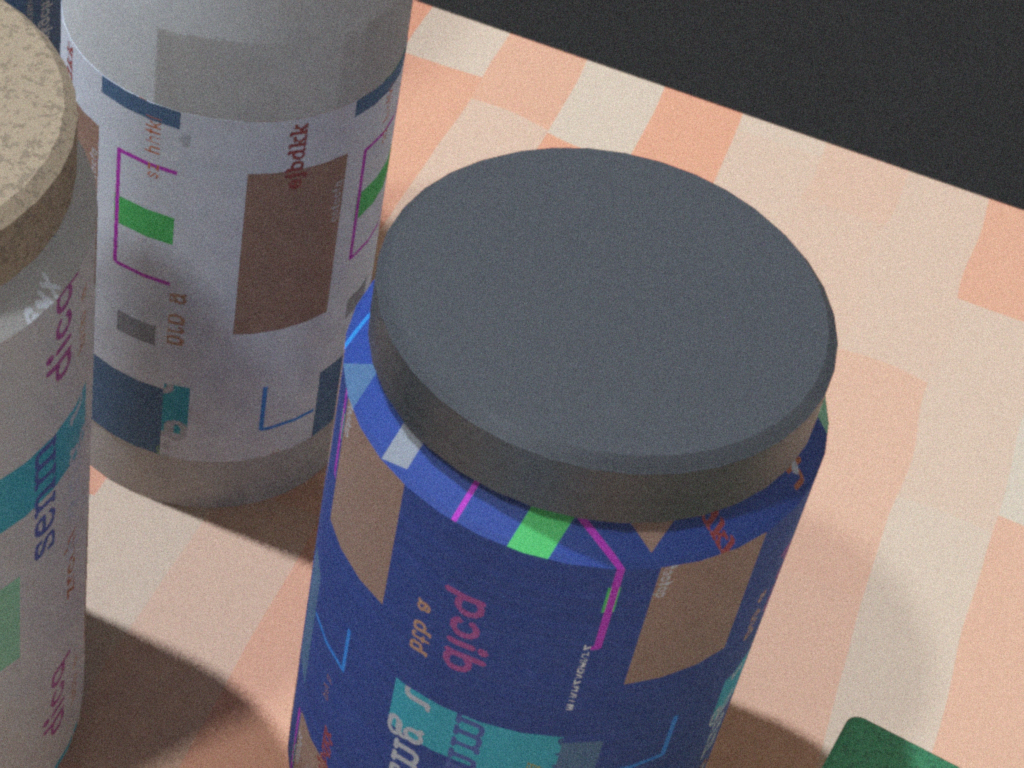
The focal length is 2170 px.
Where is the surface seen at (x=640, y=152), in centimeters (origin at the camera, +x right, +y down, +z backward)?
(3.5, -6.3, -58.9)

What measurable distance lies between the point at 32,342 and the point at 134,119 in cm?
9.0

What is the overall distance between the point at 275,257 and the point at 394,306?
9.7 cm

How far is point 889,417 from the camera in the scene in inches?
20.92

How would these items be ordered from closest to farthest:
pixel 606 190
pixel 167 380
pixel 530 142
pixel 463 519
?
pixel 463 519, pixel 606 190, pixel 167 380, pixel 530 142

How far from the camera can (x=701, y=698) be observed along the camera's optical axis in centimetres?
37.2

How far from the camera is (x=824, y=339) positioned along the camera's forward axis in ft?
1.134

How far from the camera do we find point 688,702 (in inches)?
14.52

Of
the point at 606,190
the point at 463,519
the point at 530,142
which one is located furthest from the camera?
the point at 530,142

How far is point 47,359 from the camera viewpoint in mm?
333

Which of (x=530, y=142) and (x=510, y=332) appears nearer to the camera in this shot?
(x=510, y=332)

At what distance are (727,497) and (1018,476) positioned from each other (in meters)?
0.211

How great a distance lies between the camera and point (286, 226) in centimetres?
42.3

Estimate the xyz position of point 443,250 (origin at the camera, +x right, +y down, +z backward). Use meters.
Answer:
(-0.011, -0.021, -0.346)

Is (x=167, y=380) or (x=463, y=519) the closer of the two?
(x=463, y=519)

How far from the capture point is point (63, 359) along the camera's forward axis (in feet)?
1.114

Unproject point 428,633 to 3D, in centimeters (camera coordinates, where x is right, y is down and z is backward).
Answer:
(-1.4, 4.1, -35.3)

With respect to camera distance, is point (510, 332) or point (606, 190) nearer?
point (510, 332)

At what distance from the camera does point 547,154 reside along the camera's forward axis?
1.205ft

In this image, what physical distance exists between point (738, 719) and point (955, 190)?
20.1 cm

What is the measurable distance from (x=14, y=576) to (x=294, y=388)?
11.0 centimetres

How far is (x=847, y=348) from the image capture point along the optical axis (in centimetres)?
54.7

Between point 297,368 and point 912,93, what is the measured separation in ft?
5.059
